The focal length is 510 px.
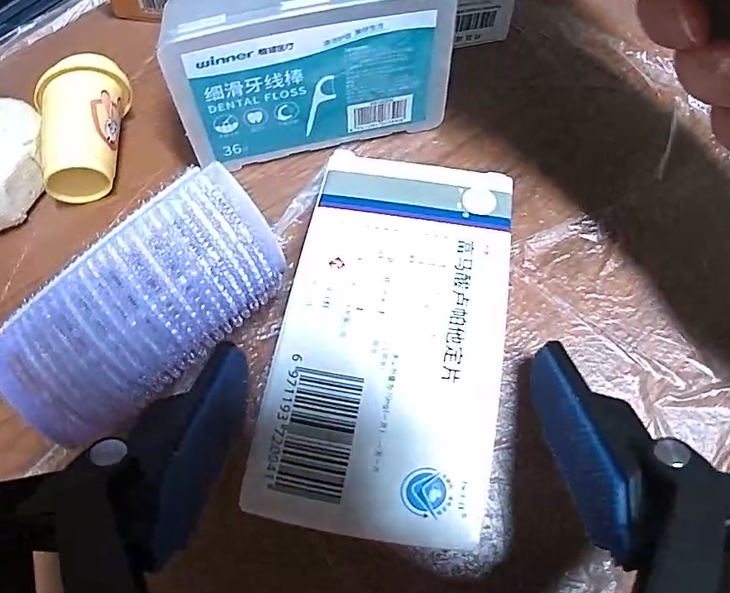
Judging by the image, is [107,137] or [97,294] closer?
[97,294]

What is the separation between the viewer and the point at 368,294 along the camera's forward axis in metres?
0.116

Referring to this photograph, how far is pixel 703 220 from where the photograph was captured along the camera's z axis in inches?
5.55

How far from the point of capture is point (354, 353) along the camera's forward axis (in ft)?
0.360

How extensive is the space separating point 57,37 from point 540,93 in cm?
22.6

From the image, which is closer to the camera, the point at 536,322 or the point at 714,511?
the point at 714,511

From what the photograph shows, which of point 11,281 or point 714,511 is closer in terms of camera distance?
point 714,511

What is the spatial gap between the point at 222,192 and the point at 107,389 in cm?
4.9

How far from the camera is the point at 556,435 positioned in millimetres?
94

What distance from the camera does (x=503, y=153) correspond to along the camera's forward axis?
154 millimetres

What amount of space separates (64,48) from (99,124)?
0.326ft

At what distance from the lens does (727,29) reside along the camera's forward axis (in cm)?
7.7

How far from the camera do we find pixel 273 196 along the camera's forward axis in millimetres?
148

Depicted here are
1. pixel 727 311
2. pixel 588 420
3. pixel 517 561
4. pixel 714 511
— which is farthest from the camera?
pixel 727 311

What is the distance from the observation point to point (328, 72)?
12.7 cm

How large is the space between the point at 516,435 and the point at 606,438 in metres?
0.043

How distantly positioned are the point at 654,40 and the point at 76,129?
164 mm

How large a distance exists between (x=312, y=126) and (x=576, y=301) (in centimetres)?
9.1

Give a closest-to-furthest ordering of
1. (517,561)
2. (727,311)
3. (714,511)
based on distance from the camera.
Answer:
(714,511) < (517,561) < (727,311)

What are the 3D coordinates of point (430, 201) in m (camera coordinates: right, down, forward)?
(0.017, -0.024, 0.127)

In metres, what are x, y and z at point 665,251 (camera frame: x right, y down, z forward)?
(0.093, -0.012, 0.137)

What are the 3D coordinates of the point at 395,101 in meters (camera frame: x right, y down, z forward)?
(0.009, -0.058, 0.144)

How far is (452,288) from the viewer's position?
0.116m
